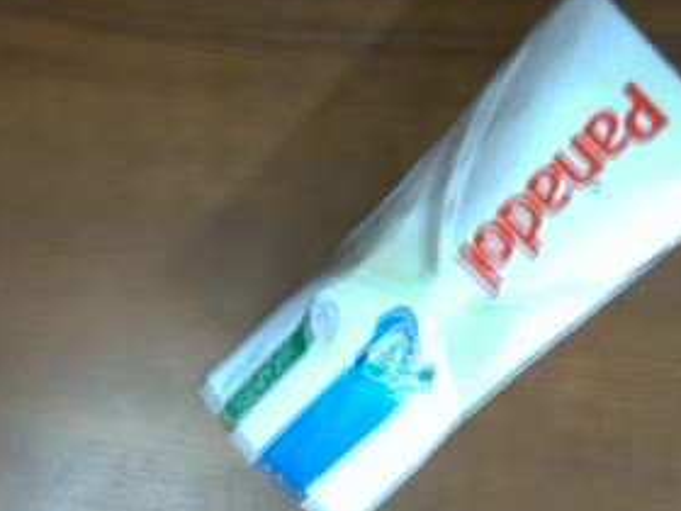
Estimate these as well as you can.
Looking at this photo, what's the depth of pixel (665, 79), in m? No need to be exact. 0.15
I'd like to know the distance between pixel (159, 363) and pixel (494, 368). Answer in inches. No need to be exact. 4
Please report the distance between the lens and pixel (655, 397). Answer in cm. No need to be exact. 18
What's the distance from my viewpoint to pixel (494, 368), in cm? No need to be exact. 16
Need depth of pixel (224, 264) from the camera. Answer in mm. 210
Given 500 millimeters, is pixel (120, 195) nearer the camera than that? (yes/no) Yes
